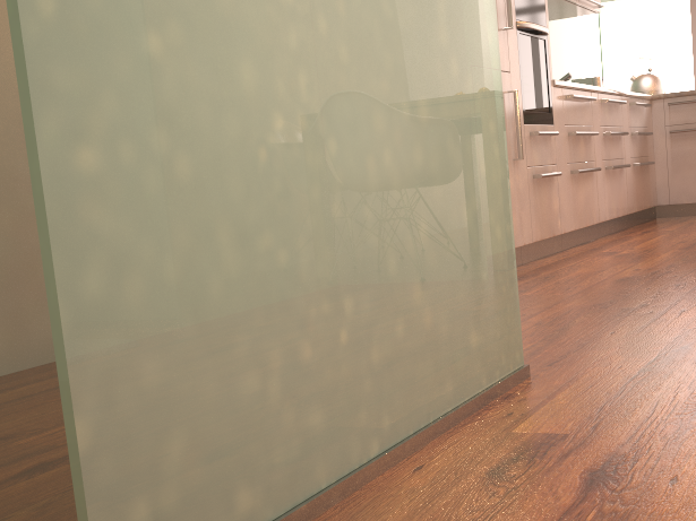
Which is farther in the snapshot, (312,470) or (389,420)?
(389,420)

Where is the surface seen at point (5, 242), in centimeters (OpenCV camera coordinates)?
(-99, -5, 297)

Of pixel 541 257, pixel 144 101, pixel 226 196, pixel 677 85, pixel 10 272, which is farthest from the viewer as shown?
pixel 677 85

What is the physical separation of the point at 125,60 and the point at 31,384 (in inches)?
71.2

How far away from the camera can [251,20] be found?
1327mm

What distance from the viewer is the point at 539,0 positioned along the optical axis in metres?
5.05

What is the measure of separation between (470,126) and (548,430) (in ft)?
2.03

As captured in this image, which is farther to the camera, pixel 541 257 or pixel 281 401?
pixel 541 257

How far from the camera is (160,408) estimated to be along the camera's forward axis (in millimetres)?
1132

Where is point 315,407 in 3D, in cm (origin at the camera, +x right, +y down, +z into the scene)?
(-5, 21, 141)

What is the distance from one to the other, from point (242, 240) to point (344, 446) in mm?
382

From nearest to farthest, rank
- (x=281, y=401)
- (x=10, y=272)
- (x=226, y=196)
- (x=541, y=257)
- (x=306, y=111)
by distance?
(x=226, y=196) → (x=281, y=401) → (x=306, y=111) → (x=10, y=272) → (x=541, y=257)

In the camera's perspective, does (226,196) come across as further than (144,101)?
Yes

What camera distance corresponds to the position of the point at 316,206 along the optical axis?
144cm

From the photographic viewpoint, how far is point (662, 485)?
136 centimetres

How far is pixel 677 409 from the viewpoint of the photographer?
5.76 ft

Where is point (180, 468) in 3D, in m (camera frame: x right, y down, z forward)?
(-0.19, 0.24, 1.16)

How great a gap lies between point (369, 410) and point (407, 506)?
0.67 feet

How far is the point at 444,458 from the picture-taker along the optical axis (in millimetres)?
1609

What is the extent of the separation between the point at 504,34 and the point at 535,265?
107 cm

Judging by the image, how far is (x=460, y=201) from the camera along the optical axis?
190 centimetres

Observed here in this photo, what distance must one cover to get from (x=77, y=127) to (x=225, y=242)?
266 mm

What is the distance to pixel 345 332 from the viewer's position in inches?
59.0
